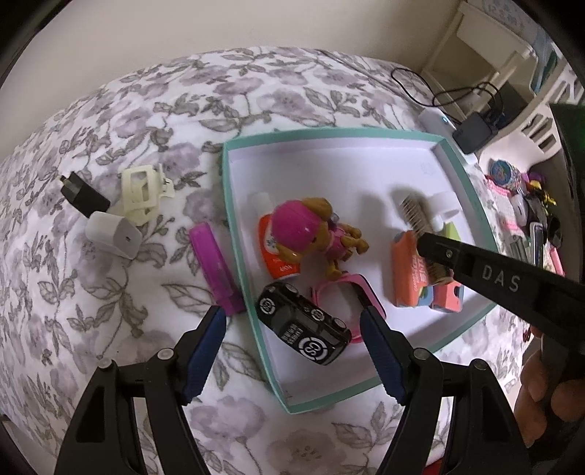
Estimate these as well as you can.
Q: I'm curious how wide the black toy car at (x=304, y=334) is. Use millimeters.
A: 34 mm wide.
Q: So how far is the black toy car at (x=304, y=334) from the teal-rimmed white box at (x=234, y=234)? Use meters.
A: Roughly 0.086 m in a straight line.
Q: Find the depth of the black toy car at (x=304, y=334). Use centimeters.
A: It's about 13.8 cm away.
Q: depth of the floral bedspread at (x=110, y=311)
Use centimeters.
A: It's roughly 15.5 cm from the lens.
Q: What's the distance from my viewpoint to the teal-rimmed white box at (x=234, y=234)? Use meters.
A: About 0.161 m.
